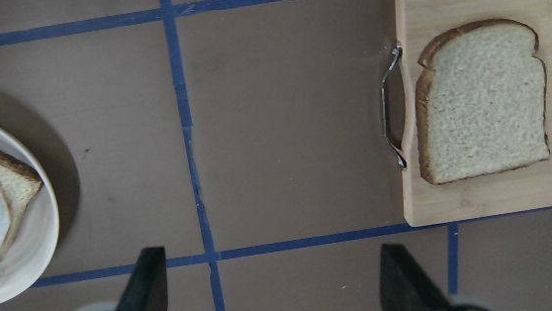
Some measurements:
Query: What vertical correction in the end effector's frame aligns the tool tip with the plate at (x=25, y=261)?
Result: The up/down move of the end effector in its own frame that lines it up with the plate at (x=25, y=261) is 12.4 cm down.
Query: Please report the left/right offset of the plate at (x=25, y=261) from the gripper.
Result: Roughly 21.2 cm left for the plate at (x=25, y=261).
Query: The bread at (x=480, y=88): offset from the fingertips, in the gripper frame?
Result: Go 19.1 cm right, 4.1 cm up and 23.2 cm forward.
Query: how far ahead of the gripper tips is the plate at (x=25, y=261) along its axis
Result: 25.8 cm forward.
